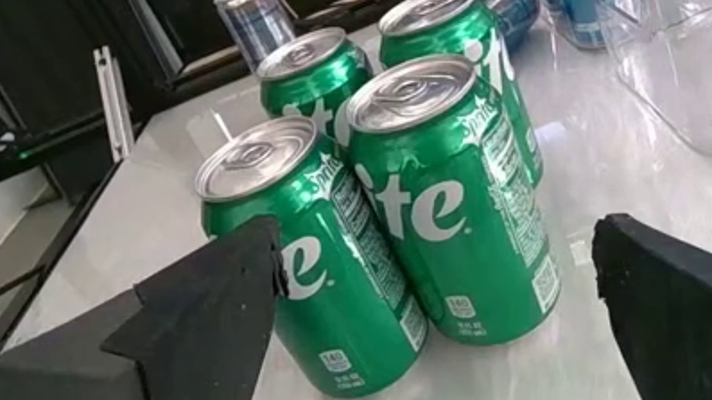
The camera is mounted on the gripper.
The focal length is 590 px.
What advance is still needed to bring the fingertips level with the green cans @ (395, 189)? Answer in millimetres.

100

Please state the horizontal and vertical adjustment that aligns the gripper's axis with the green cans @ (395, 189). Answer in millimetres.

left: 6 / down: 38

